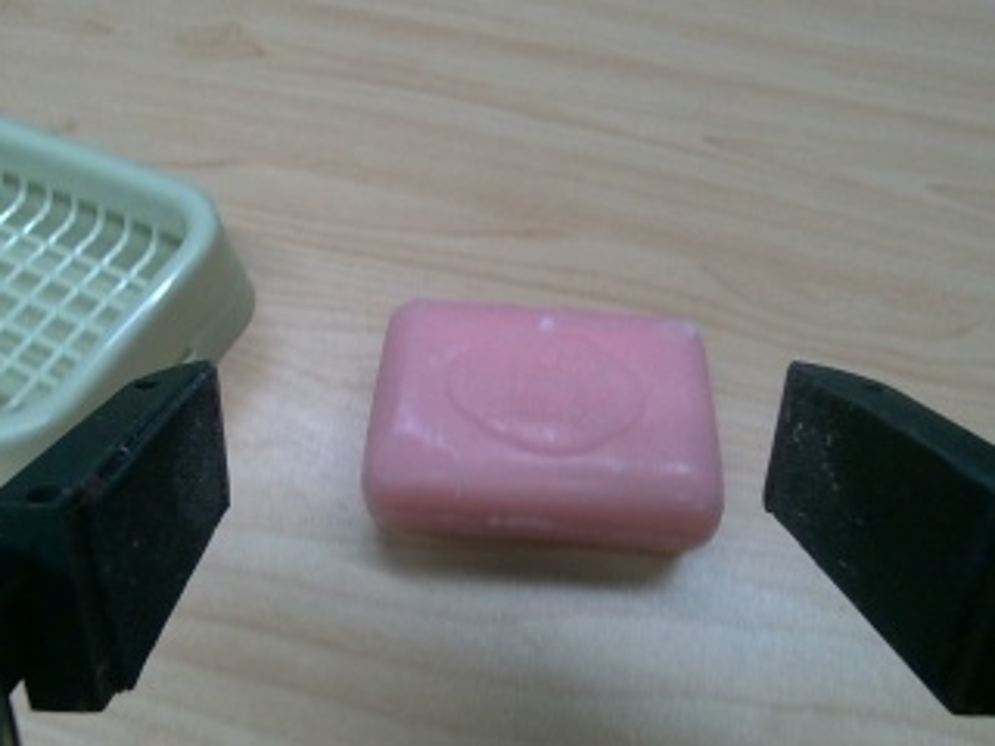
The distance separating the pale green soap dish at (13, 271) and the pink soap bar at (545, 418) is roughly 0.151 m.
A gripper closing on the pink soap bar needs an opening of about 0.052 m.
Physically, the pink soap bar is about 0.074 m in length.
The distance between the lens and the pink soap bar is 0.146 m.
